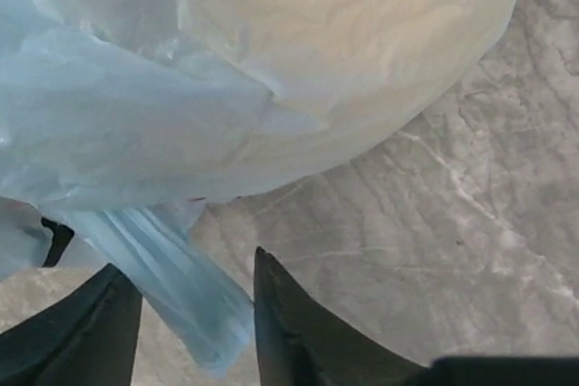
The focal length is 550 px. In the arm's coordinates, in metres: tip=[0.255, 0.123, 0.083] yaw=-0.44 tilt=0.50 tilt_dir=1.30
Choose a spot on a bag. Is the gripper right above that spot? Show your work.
Bag: pixel (94, 44)
Where the gripper would land: (195, 263)
Error right in the image ≈ -0.012 m
Error up in the image ≈ 0.062 m
Image right, in the arm's axes = (cos(yaw), sin(yaw)) = (cos(-0.44), sin(-0.44)) = (0.905, -0.426)
Image up, in the arm's axes = (-sin(yaw), cos(yaw)) = (0.426, 0.905)
Move = error right · image right + error up · image up = -0.012 · (0.905, -0.426) + 0.062 · (0.426, 0.905) = (0.016, 0.061) m
New position = tip + move = (0.255, 0.123) + (0.016, 0.061) = (0.271, 0.184) m
Distance to move = √(0.016² + 0.061²) = 0.063 m
Lined up (within 0.02 m)? 0.063 ≥ 0.02, so no
